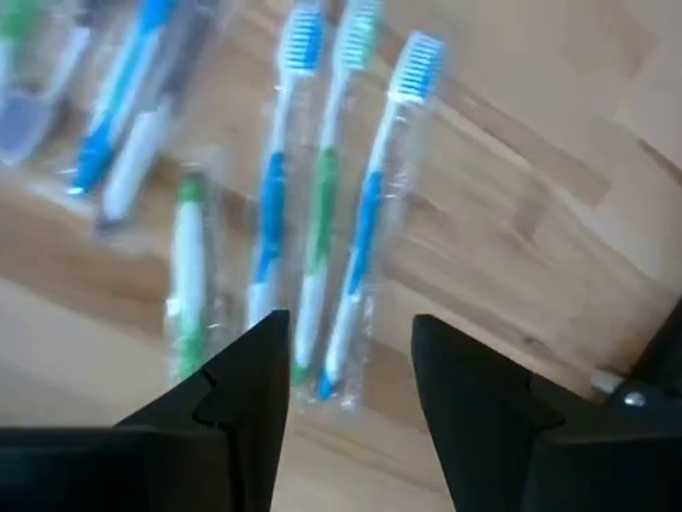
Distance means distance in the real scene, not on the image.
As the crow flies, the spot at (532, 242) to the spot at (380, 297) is 0.09 meters.
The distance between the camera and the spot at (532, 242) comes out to 0.25 meters.
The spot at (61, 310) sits 0.21 meters from the camera.
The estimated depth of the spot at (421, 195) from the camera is 0.23 meters.
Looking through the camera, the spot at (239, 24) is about 0.20 meters away.
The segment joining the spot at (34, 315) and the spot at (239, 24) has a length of 0.16 meters.
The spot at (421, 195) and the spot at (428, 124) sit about 0.03 meters from each other.
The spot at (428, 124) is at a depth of 0.23 meters.
